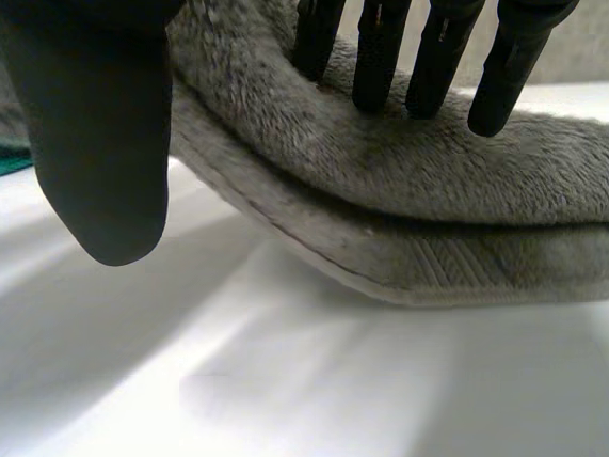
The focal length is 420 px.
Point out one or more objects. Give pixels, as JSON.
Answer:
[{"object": "folded towel", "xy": [455, 169]}]

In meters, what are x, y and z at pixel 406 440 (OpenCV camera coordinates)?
(0.043, 0.089, 0.177)

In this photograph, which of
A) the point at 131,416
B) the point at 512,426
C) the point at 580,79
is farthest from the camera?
the point at 580,79

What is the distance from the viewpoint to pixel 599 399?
0.579 feet

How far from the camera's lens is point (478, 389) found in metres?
0.190

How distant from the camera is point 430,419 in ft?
0.599

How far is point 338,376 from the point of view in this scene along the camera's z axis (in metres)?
0.207

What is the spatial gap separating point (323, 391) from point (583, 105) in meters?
0.490

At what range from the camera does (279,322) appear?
0.242 meters

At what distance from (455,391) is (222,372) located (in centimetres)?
11.6

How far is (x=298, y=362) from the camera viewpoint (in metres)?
0.218

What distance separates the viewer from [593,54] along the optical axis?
52.8 cm

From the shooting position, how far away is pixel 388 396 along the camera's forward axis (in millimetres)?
195

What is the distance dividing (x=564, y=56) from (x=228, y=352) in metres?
0.579

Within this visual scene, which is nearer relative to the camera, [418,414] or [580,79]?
[418,414]

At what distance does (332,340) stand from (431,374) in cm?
5.3

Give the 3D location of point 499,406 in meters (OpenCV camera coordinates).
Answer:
(0.085, 0.077, 0.182)

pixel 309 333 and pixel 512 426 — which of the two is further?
pixel 309 333
